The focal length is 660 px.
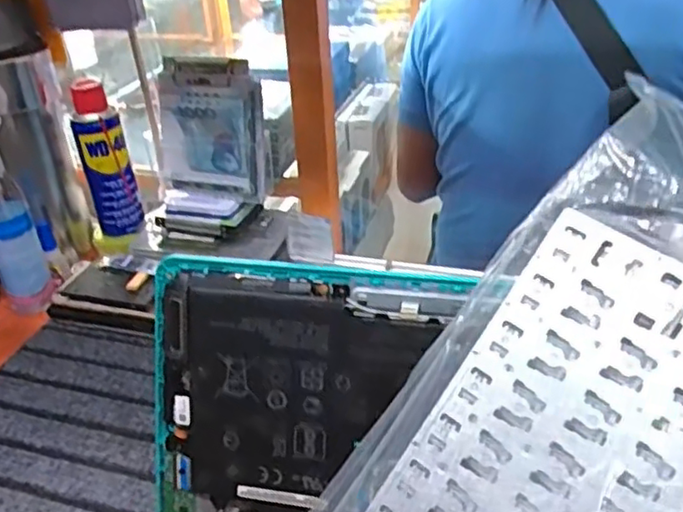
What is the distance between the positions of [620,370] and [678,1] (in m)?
0.72

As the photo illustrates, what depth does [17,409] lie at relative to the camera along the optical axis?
1.897 feet

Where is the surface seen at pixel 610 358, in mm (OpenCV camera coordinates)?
(81, 31, 201)

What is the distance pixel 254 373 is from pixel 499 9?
64.1cm

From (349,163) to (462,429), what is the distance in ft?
2.85

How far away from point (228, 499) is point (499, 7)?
0.68 meters

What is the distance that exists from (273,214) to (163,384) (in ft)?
1.23

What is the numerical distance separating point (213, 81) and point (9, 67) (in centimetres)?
21.2

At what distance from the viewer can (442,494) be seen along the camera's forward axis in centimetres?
21.0

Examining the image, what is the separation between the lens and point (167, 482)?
0.37 meters

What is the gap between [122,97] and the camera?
1.04 m

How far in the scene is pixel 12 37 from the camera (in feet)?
2.15

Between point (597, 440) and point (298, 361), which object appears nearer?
point (597, 440)

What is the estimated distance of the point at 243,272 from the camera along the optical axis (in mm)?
345

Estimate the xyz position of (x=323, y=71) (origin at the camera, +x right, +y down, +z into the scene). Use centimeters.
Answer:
(-1.9, -18.6, 66.3)

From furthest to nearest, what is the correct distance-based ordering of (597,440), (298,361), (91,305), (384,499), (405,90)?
1. (405,90)
2. (91,305)
3. (298,361)
4. (384,499)
5. (597,440)

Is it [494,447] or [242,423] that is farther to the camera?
[242,423]

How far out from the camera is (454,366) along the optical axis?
218 millimetres

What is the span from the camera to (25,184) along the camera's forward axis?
71.8cm

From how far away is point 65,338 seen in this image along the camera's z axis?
66.2cm

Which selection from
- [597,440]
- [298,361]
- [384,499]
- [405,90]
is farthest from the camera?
[405,90]

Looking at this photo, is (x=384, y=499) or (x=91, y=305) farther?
(x=91, y=305)

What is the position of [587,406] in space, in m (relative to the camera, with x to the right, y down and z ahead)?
(0.074, 0.045, 0.200)
